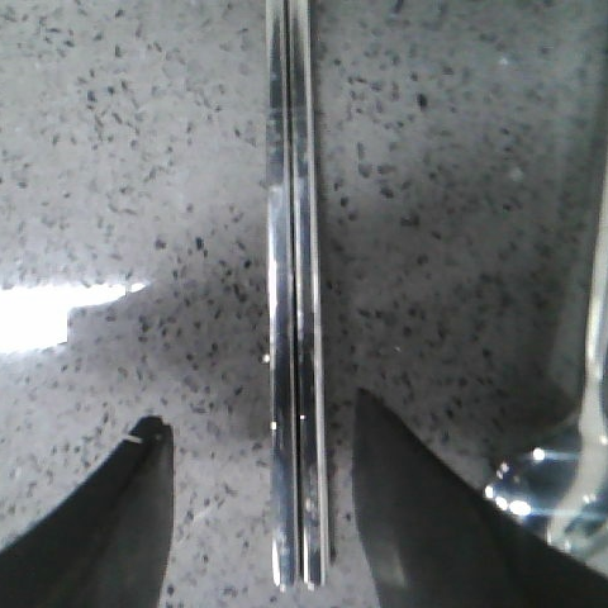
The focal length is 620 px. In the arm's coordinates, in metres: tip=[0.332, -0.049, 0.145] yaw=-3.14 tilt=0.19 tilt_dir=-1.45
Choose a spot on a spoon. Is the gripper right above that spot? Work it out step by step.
Spoon: at (570, 488)
Going straight down, the gripper lands at: (273, 398)
Gap right in the picture ≈ 0.072 m
Gap up in the picture ≈ -0.025 m
Picture right, in the arm's axes = (cos(yaw), sin(yaw)) = (cos(-3.14), sin(-3.14)) = (-1.000, -0.002)
Picture up, in the arm's axes = (-sin(yaw), cos(yaw)) = (0.002, -1.000)
Move = gap right · picture right + gap up · picture up = 0.072 · (-1.000, -0.002) + (-0.025) · (0.002, -1.000) = (-0.072, 0.025) m
Target = tip + move = (0.332, -0.049) + (-0.072, 0.025) = (0.260, -0.024) m
Distance to move = √((-0.072)² + 0.025²) = 0.076 m
Lined up (within 0.02 m)? 0.076 ≥ 0.02, so no
